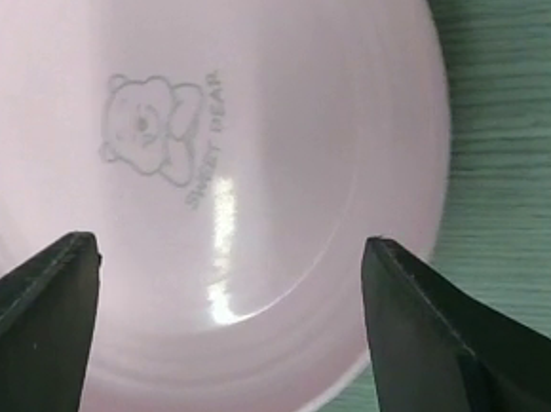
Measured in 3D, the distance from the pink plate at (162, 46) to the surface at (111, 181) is 4.9 cm.
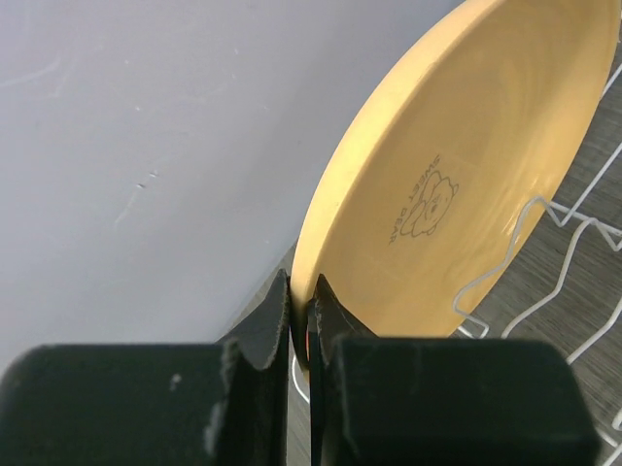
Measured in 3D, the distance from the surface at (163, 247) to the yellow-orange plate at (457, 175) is 28.2 cm.
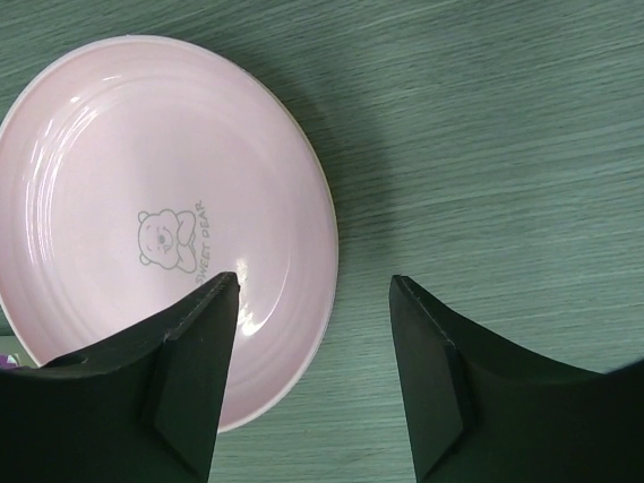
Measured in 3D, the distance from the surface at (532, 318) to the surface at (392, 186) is 9.4 cm.
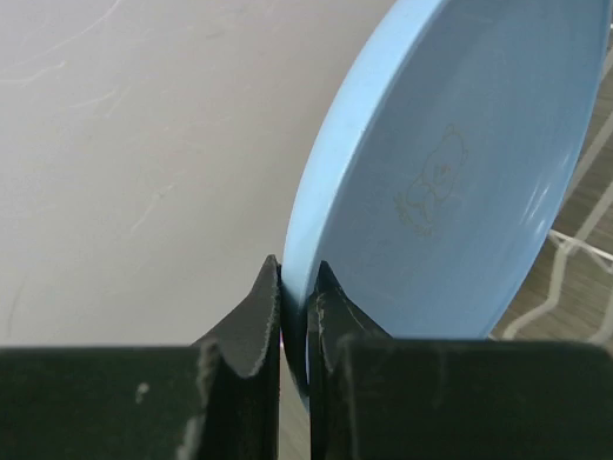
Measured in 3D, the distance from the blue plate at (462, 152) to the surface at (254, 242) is 36.3 cm.
